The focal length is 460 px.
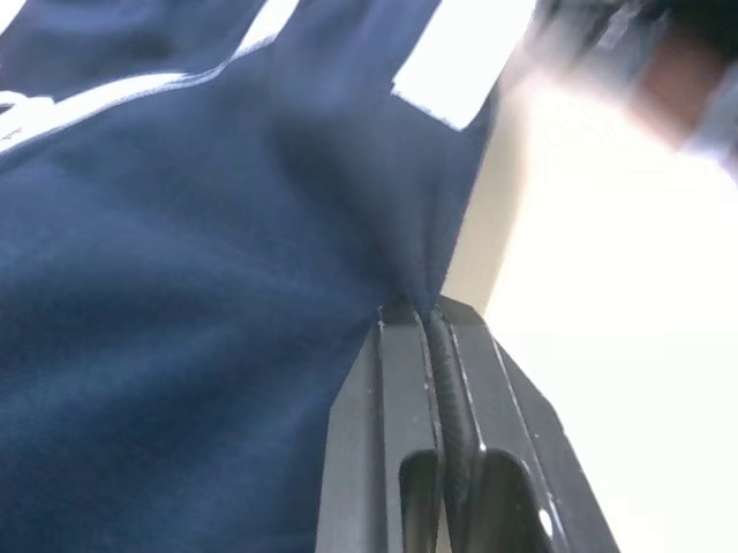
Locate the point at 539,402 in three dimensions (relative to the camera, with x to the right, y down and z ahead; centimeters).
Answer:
(2.5, 1.9, 6.7)

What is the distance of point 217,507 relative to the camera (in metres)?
0.076

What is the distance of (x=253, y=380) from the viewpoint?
90 millimetres

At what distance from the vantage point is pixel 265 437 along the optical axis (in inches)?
3.26

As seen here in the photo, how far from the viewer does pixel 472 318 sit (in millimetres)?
84

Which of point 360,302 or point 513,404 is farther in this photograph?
point 360,302

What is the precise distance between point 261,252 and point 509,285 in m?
0.061

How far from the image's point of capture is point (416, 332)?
0.076 metres

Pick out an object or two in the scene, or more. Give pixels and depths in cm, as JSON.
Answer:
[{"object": "navy fabric", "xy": [429, 312], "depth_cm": 9.0}]

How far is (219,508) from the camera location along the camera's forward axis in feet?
0.250

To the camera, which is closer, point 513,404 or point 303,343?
point 513,404

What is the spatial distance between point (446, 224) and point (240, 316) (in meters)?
0.049

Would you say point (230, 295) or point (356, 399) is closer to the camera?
point (356, 399)

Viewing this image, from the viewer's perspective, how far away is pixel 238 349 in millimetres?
93

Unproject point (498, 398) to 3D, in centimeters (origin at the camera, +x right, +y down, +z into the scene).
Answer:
(1.9, 1.7, 6.5)

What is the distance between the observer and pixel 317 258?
102mm

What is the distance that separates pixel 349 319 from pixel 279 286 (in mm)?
18
